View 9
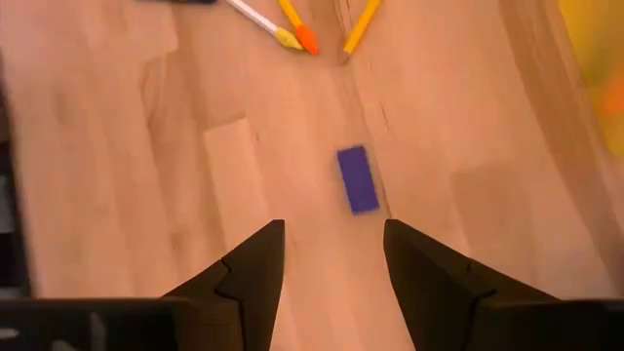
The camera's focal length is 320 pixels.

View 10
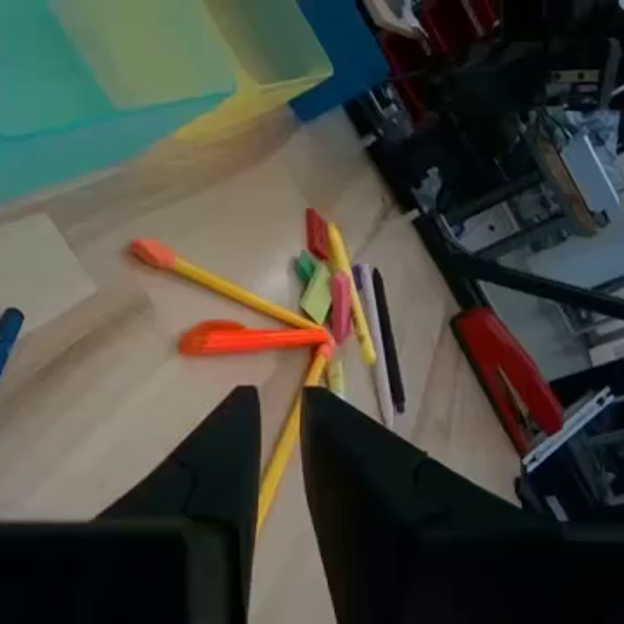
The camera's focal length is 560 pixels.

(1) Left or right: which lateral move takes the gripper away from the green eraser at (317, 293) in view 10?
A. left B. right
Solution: A. left
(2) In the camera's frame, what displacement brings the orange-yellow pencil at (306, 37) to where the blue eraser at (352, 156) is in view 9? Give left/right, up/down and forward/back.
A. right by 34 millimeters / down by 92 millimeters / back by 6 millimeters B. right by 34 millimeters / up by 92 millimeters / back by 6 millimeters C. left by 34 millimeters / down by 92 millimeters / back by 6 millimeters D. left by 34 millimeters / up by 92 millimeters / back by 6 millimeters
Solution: A. right by 34 millimeters / down by 92 millimeters / back by 6 millimeters
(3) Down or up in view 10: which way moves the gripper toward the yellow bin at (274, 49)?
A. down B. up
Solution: B. up
